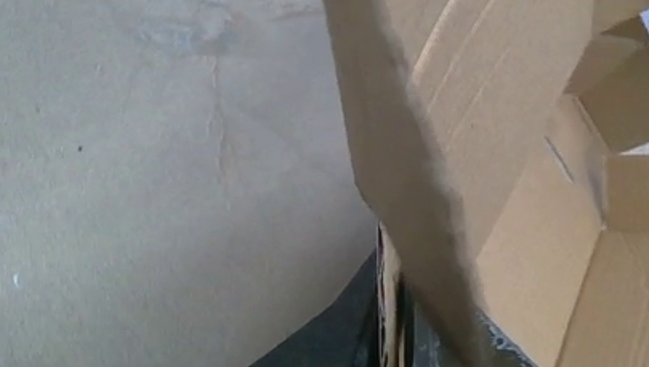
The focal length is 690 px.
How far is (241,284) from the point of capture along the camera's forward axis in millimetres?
234

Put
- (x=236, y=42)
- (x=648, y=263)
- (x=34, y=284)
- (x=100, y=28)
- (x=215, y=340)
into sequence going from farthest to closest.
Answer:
(x=648, y=263) → (x=236, y=42) → (x=100, y=28) → (x=215, y=340) → (x=34, y=284)

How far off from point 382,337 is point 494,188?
0.094m

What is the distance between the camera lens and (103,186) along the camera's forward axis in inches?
8.66

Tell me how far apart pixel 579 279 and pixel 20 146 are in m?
0.234

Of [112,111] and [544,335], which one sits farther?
[544,335]

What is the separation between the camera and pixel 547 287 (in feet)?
0.954

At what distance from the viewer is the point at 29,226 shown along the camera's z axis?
0.203 metres

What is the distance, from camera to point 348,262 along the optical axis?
0.265 m

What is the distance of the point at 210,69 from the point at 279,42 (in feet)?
0.136

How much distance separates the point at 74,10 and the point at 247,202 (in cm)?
8.5

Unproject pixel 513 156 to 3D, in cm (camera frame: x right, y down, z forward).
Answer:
(5.5, -0.8, 19.5)

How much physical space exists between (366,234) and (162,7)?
115 mm

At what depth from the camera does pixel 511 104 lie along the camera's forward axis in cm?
18.0

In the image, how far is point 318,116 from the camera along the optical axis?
0.290 metres

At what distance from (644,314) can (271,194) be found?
0.562 feet

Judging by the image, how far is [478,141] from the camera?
16.4 cm

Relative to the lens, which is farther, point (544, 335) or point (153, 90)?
point (544, 335)

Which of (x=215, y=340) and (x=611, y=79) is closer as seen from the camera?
(x=215, y=340)

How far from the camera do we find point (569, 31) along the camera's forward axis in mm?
215

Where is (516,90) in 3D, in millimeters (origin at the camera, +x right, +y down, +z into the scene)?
(52, -25, 180)

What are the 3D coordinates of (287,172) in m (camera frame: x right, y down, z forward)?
(-0.013, -0.005, 0.266)

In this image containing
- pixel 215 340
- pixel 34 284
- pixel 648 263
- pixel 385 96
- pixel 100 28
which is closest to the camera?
pixel 385 96
